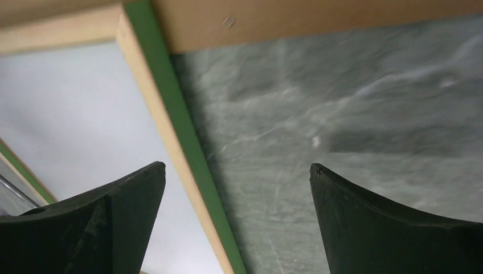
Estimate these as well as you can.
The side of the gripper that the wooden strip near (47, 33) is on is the left.
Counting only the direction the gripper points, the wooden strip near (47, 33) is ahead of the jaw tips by 6.9 centimetres.
